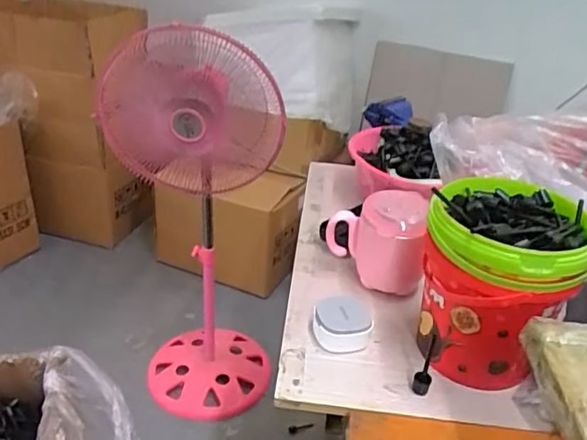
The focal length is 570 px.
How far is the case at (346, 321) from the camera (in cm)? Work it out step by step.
Edges: (311, 323), (374, 323)
True size ≈ 6.1 cm
Size in the image = 374 - 311 = 63 px
Depth = focal length × true size / size in the image = 570 × 6.1 / 63 = 55.2 cm
